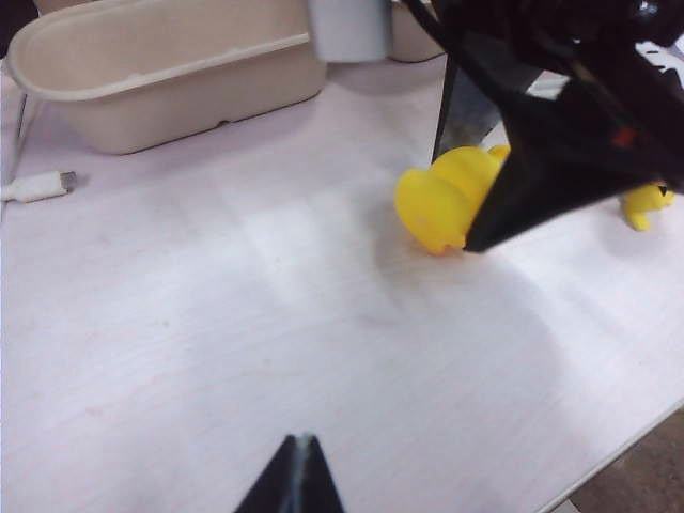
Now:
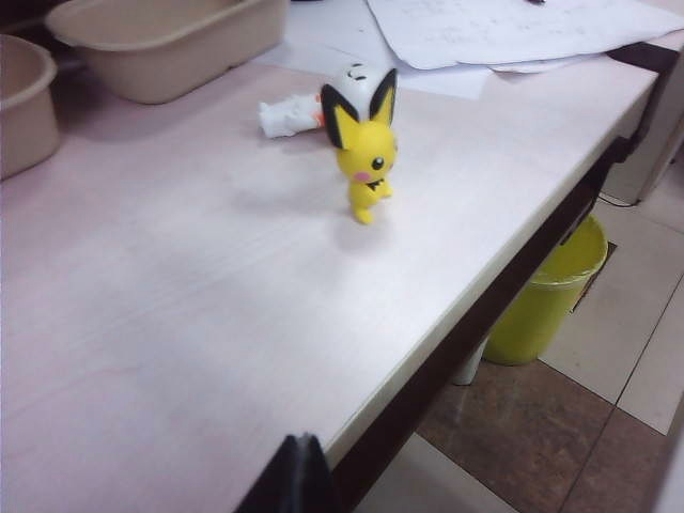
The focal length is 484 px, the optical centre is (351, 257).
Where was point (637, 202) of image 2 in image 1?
out of view
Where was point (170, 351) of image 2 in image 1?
[429, 313]
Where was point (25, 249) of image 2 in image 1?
[291, 181]
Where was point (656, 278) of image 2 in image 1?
out of view
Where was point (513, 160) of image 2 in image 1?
out of view
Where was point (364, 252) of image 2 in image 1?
[641, 261]
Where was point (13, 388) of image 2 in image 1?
[283, 309]
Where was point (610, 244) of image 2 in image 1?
out of view
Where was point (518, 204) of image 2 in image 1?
out of view
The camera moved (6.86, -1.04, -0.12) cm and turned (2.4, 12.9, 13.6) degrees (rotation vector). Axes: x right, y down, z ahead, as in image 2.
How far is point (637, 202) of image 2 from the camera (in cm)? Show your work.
Same point in image 1: out of view, so can't triangulate
Depth by eye ~ 129.7 cm
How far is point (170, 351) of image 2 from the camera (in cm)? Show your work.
Same point in image 1: (429, 313)
Lens distortion: small
With the camera's turn undone = (429, 313) rotated by (-2.4, -12.9, -13.6) degrees = (334, 326)
Parallax in x = 334 - 170 = 164 px
Pixels from centre = 334 - 351 = -17 px
Depth = (focal length * move right - pixels from centre * move ahead) / parallax = (484 * 6.86 - (-17) * (-0.12)) / 164 = (3320.24 - 2.04) / 164 = 3318.2 / 164 = 20.2 cm
